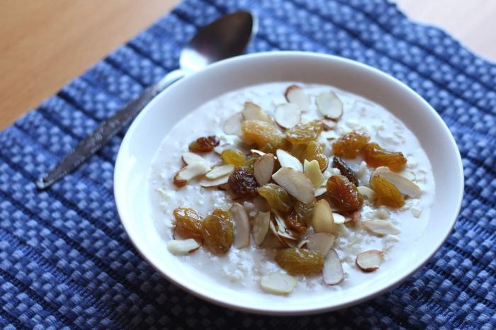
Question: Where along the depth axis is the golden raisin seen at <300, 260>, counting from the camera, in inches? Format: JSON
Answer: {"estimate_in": 13.5}

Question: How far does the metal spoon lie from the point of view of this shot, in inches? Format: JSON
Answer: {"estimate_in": 18.0}

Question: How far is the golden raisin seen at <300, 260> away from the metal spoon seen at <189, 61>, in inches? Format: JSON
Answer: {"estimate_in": 5.9}

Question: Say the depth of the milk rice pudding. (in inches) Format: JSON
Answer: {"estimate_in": 14.2}

